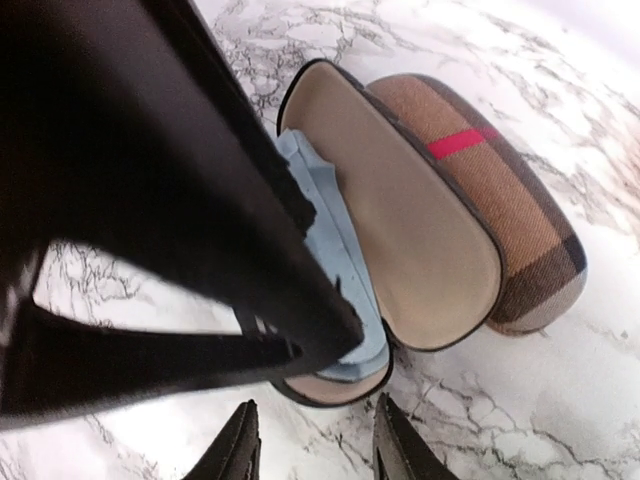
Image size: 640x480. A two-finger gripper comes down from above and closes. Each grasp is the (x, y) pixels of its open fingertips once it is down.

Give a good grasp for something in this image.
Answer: [[365, 157], [429, 136]]

